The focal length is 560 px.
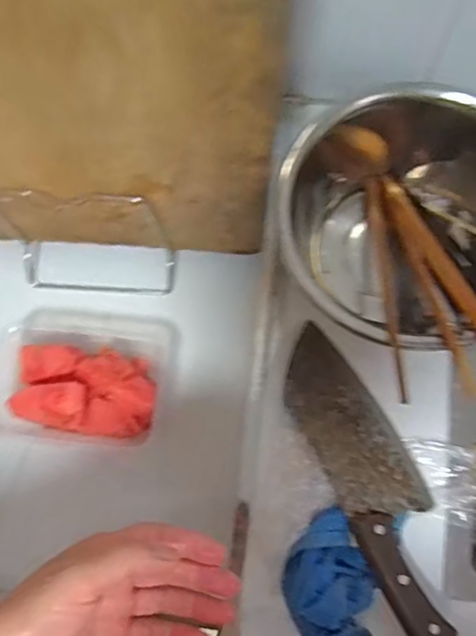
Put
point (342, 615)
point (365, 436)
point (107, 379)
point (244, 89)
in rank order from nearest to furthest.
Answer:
1. point (244, 89)
2. point (342, 615)
3. point (365, 436)
4. point (107, 379)

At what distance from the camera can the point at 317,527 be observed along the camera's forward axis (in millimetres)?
435

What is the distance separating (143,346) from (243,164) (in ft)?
0.744

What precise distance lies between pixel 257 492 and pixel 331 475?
6.4 cm

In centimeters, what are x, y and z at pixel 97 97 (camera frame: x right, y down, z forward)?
(-9.3, -14.5, 38.4)

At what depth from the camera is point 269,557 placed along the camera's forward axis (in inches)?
16.91

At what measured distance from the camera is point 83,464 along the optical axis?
0.593m

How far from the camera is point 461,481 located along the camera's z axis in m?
0.458

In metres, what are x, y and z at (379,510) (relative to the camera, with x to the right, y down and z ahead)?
(0.112, 0.152, 0.428)

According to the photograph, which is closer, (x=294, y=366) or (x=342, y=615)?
(x=342, y=615)

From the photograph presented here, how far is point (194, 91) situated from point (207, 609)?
0.319 metres

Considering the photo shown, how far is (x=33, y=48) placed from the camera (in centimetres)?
34.4

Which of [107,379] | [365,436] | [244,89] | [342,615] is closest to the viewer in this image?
[244,89]

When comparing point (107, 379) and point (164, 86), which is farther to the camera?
point (107, 379)

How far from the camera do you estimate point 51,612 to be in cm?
26.6

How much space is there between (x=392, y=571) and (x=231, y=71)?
0.360 meters

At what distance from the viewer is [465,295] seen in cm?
41.7

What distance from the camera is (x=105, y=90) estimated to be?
37.4cm

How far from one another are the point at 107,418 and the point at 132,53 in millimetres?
331

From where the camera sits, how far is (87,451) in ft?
1.941

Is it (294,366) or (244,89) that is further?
(294,366)

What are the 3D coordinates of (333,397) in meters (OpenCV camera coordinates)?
(0.082, 0.068, 0.468)

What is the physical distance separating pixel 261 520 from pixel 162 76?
33.0 centimetres
